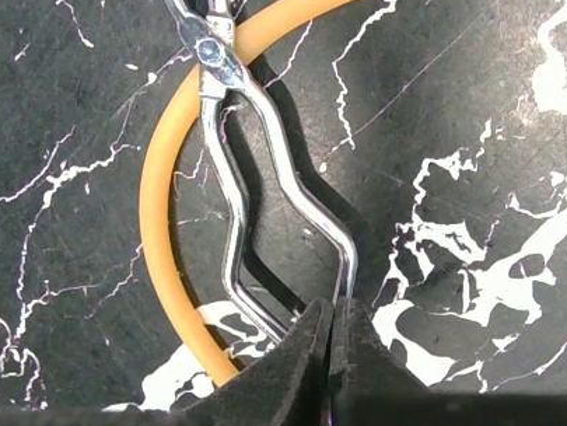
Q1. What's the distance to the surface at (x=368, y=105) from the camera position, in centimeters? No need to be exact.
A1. Approximately 15 cm.

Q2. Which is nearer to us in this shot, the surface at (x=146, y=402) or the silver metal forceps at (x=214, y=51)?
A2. I'd say the silver metal forceps at (x=214, y=51).

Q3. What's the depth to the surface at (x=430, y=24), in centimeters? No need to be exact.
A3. Looks like 14 cm.

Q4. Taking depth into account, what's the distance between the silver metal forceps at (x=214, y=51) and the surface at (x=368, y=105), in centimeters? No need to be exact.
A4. Roughly 4 cm.

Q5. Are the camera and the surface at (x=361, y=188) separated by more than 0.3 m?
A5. no

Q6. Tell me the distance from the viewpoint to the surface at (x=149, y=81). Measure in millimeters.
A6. The camera is 158 mm from the surface at (x=149, y=81).

